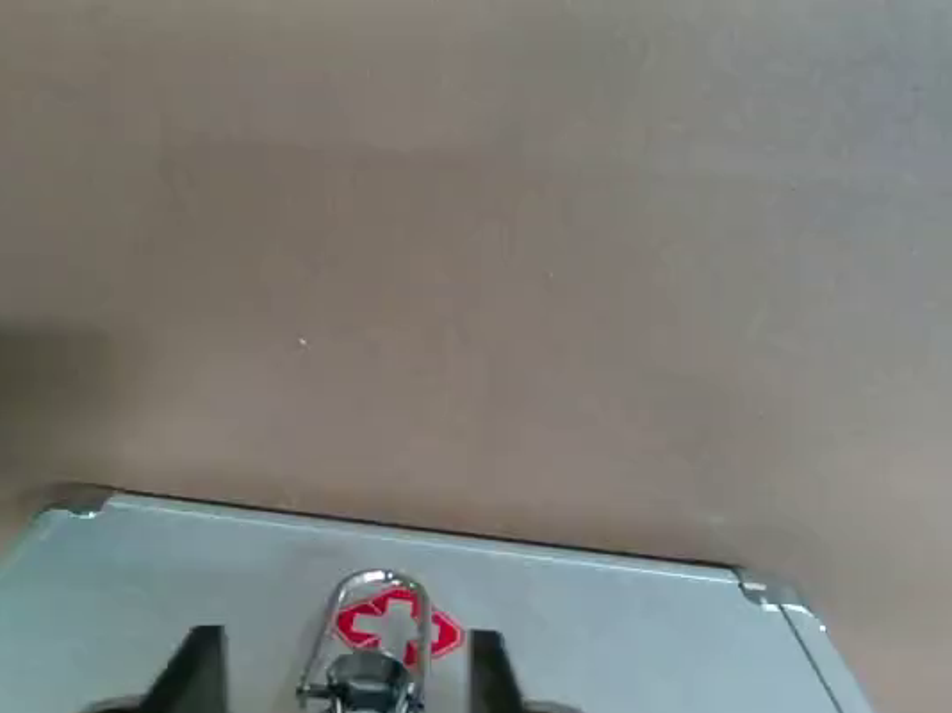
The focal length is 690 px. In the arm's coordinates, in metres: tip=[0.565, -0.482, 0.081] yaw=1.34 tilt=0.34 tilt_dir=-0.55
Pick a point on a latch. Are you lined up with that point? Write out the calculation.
Latch: pixel (364, 685)
Going straight down, the gripper lands at: (348, 660)
Error right in the image: about 0.006 m
Error up in the image: about 0.009 m (measured in the arm's xy plane; from this camera angle, the point appears below the landing spot)
Image right, in the arm's axes = (cos(yaw), sin(yaw)) = (cos(1.34), sin(1.34)) = (0.229, 0.973)
Image up, in the arm's axes = (-sin(yaw), cos(yaw)) = (-0.973, 0.229)
Move = error right * image right + error up * image up = 0.006 * (0.229, 0.973) + 0.009 * (-0.973, 0.229) = (-0.007, 0.008) m
New position = tip + move = (0.565, -0.482) + (-0.007, 0.008) = (0.558, -0.474) m
Length of the move = sqrt((-0.007)^2 + 0.008^2) = 0.011 m
Lined up (within 0.02 m)? 0.011 < 0.02, so yes
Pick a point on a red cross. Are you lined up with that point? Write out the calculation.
Red cross: pixel (394, 628)
Going straight down, the gripper lands at: (348, 660)
Error right in the image: about 0.008 m
Error up in the image: about -0.007 m (measured in the arm's xy plane; from this camera angle, the point appears above the landing spot)
Image right, in the arm's axes = (cos(yaw), sin(yaw)) = (cos(1.34), sin(1.34)) = (0.229, 0.973)
Image up, in the arm's axes = (-sin(yaw), cos(yaw)) = (-0.973, 0.229)
Move = error right * image right + error up * image up = 0.008 * (0.229, 0.973) + (-0.007) * (-0.973, 0.229) = (0.009, 0.006) m
New position = tip + move = (0.565, -0.482) + (0.009, 0.006) = (0.574, -0.476) m
Length of the move = sqrt(0.009^2 + 0.006^2) = 0.011 m
Lined up (within 0.02 m)? 0.011 < 0.02, so yes
